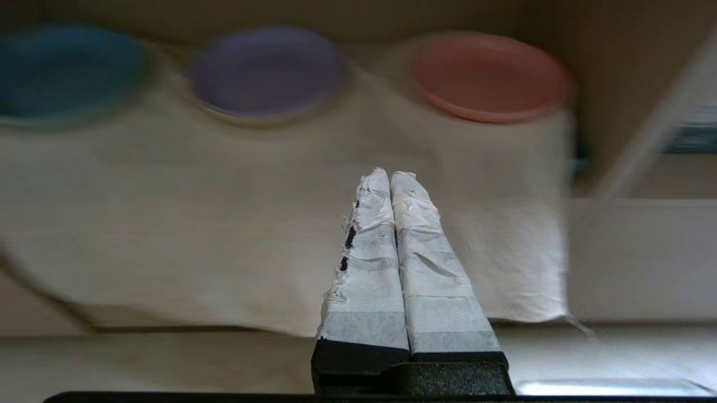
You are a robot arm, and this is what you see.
far object the hanging white cloth at (223, 224) vs point (507, 84): Point (507, 84).
the hanging white cloth at (223, 224) → point (250, 338) length: 41.4 cm.
point (463, 129) depth value: 42.4 cm.
deeper object, point (262, 234) vs point (218, 384): Point (218, 384).
depth to point (270, 55): 52.4 cm.
